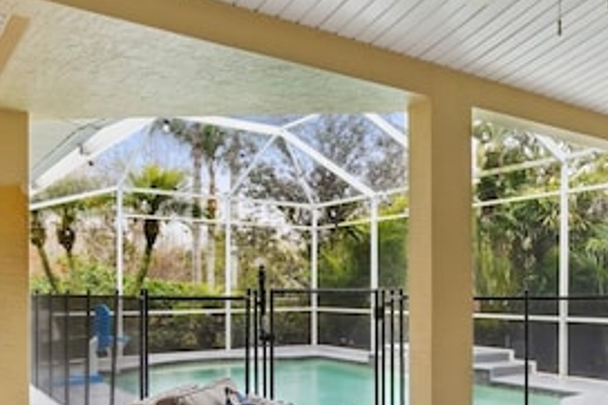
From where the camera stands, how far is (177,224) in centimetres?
1223

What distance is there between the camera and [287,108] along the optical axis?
4657mm

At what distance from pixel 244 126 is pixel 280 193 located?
2.02 m

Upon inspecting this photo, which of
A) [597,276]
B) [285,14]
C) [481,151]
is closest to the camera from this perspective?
[285,14]

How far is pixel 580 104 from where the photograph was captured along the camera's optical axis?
4.78 metres

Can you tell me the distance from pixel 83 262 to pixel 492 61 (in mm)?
8896

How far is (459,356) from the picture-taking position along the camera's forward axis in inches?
157

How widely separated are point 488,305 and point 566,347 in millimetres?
1520

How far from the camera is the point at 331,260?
1279 cm

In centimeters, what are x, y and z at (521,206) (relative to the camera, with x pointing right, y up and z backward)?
(314, -3, -967)

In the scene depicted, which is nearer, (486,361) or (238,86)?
(238,86)

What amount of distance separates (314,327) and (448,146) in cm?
900

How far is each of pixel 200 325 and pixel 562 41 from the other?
9037 millimetres

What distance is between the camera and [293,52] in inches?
146

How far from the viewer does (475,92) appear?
4.30m

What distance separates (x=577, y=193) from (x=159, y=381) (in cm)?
649

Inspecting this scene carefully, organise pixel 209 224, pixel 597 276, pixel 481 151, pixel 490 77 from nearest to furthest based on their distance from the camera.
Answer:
pixel 490 77 < pixel 597 276 < pixel 481 151 < pixel 209 224

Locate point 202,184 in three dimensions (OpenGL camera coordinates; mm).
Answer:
(-1640, 249, -12800)

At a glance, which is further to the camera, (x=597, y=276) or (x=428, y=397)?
(x=597, y=276)

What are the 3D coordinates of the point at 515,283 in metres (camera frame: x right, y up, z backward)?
(3.10, -1.16, -9.77)

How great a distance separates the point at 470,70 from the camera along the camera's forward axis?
4.21 metres

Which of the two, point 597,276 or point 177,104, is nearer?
point 177,104

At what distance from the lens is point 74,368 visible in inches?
309
